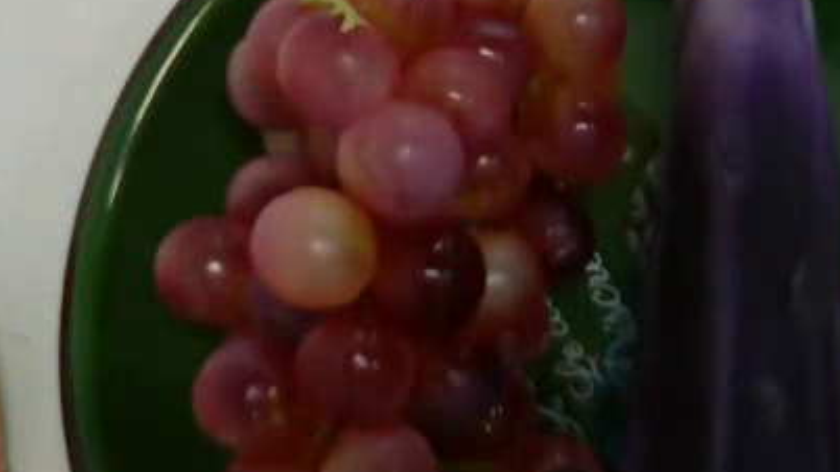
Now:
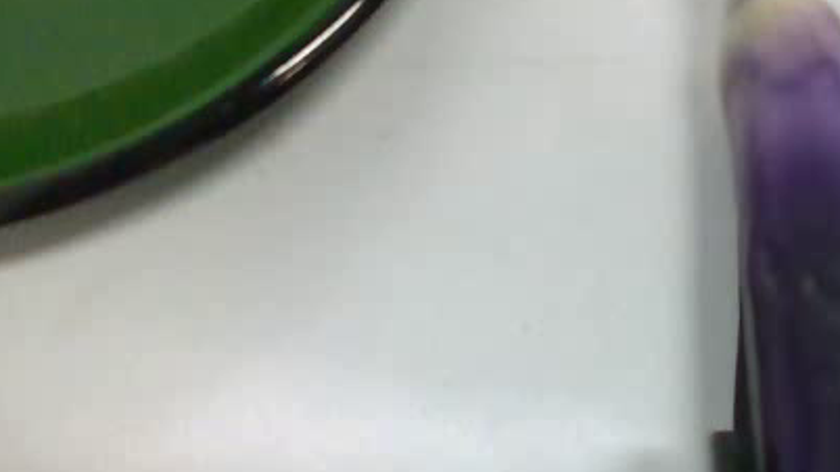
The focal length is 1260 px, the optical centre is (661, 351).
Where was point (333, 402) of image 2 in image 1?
out of view
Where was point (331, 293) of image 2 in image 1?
out of view
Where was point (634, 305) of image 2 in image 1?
out of view
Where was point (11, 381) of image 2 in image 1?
out of view
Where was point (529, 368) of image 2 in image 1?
out of view
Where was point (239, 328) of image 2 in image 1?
out of view
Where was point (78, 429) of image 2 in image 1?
out of view
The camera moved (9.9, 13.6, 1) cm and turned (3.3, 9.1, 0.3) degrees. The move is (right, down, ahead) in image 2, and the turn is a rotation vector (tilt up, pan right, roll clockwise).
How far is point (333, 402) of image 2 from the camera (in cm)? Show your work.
Match in image 1: out of view, so can't triangulate
Depth ~ 23.7 cm
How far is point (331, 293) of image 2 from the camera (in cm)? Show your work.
Match in image 1: out of view, so can't triangulate
Depth ~ 24.2 cm
